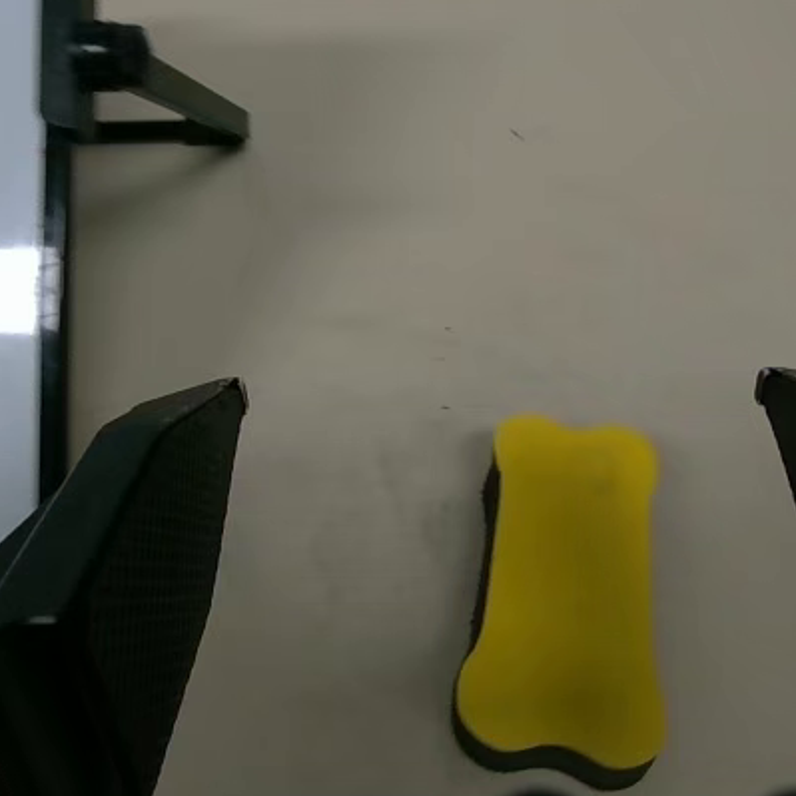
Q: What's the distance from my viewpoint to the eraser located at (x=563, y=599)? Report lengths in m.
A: It's 0.16 m away.
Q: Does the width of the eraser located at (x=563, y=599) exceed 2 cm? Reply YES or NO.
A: YES
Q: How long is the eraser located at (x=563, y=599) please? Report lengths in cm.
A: I'd guess 7 cm.
